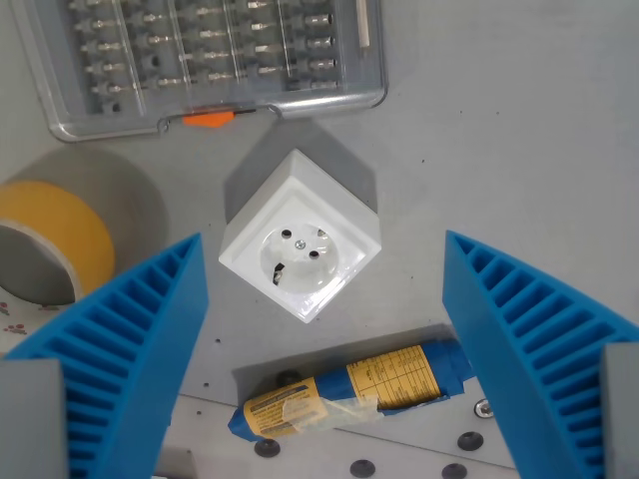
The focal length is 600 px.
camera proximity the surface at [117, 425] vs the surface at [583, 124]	the surface at [117, 425]
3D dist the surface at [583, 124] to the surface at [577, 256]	8.1 centimeters
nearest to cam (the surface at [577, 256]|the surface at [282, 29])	the surface at [282, 29]
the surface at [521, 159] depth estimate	33.5 centimeters
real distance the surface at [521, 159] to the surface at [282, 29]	14.8 centimeters
